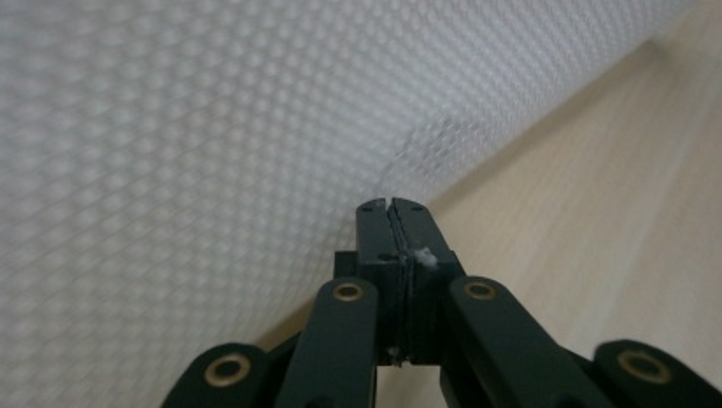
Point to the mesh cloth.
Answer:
(207, 125)

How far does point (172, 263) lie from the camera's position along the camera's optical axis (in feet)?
0.268

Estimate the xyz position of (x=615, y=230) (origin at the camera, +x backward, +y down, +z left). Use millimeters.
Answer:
(-131, 9, -88)

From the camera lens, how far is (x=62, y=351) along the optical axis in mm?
74

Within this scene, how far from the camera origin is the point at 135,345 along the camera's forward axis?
8.2 cm

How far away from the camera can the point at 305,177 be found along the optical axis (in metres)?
0.092

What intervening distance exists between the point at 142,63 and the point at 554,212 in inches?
5.17

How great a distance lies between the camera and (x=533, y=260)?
0.126 m

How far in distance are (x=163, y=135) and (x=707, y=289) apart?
166 millimetres

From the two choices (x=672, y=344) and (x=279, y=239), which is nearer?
(x=279, y=239)

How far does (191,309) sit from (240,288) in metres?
0.012

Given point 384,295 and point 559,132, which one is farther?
point 559,132

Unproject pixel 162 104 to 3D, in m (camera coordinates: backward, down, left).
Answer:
(-0.083, -0.022, 0.044)

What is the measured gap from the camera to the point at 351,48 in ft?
0.274

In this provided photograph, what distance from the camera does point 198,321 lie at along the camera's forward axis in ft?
0.289

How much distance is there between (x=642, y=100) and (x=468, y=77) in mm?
103

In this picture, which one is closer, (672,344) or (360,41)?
(360,41)

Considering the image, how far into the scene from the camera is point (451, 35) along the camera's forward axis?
9.5cm
